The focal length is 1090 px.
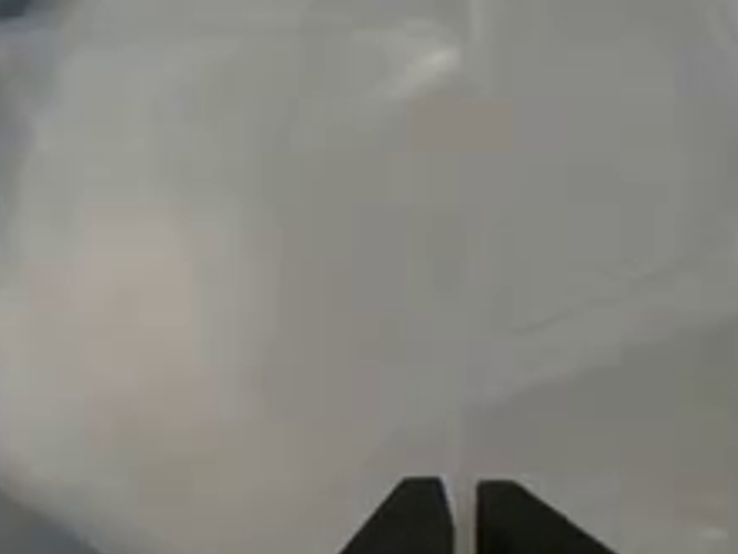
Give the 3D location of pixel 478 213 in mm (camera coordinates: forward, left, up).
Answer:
(323, -32, 18)

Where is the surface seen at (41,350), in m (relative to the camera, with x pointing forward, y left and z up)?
(0.380, 0.115, -0.026)

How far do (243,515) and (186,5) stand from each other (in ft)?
0.545

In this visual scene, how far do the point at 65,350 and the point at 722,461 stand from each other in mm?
219

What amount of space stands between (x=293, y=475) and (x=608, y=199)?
133 millimetres

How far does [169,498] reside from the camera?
1.213 feet

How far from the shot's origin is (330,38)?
0.332 m

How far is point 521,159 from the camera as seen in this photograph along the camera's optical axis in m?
0.317

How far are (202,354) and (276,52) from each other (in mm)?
100

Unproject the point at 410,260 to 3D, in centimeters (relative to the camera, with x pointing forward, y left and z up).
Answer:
(33.1, -1.3, 0.5)

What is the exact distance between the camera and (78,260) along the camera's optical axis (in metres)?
0.371

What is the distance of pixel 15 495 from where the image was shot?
1.273 feet

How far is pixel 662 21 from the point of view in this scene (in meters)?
0.300

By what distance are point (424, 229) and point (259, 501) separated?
0.107 m

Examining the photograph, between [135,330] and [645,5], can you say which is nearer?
[645,5]

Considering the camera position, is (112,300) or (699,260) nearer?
(699,260)

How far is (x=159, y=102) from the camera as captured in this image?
35.4 centimetres

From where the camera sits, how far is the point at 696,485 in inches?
12.15

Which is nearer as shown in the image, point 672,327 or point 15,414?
point 672,327

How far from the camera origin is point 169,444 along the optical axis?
36.7 centimetres

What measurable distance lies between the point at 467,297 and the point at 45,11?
0.561ft
